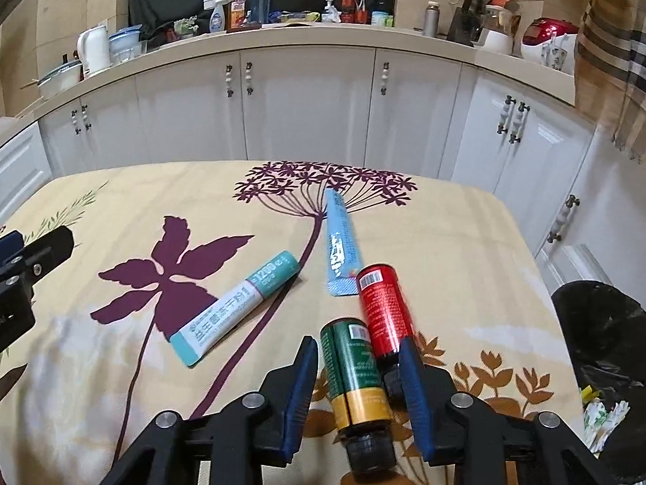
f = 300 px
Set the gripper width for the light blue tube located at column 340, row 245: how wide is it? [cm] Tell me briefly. Roughly 2.0 centimeters.
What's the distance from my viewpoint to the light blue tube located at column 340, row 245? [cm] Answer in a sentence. The light blue tube located at column 340, row 245 sits about 19.1 centimeters away.
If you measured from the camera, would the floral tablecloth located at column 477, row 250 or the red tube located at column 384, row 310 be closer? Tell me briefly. That would be the red tube.
